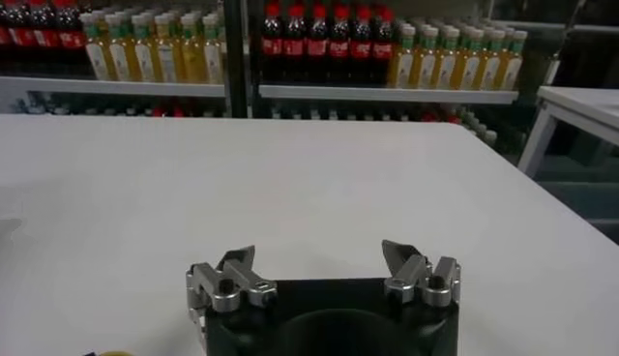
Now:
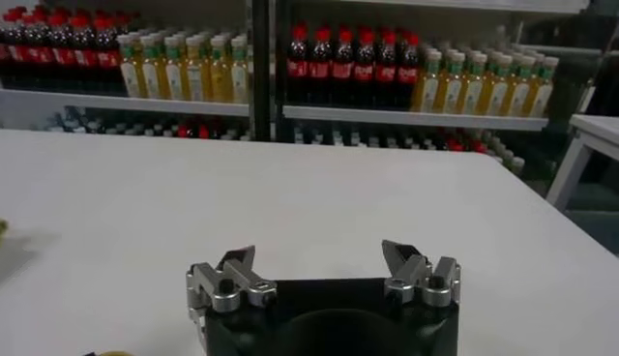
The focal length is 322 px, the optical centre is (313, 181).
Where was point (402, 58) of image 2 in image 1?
[377, 34]
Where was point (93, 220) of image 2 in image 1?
[67, 197]
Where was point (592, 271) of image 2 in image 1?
[550, 223]
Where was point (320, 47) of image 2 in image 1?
[294, 24]
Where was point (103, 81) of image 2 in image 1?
[69, 63]
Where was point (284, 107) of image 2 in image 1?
[261, 87]
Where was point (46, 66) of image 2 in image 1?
[4, 47]
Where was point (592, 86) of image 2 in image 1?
[557, 59]
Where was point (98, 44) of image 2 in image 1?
[59, 23]
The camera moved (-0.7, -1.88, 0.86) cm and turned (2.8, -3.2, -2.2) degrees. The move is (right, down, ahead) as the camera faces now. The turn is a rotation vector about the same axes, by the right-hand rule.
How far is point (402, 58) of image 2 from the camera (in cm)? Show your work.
Same point in image 1: (377, 34)
Lens distortion: small
Corrected for the turn = (377, 34) rotated by (-2.8, 3.2, 2.2) degrees = (400, 54)
Shift in y = 54 - 58 = -4 px, too small to triangulate
Estimated depth ≈ 100.5 cm
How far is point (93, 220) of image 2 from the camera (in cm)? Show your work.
Same point in image 1: (67, 197)
Lens distortion: small
Corrected for the turn = (67, 197) rotated by (-2.8, 3.2, 2.2) degrees = (93, 203)
Shift in y = 203 - 220 = -17 px
Pixels from centre = 203 - 181 = 22 px
Depth = (focal length × move down - pixels from centre × move ahead) / shift = (322 × (-1.88) - 22 × 0.86) / (-17) = (-605.36 - 18.92) / (-17) = -624.28 / (-17) = 36.7 cm
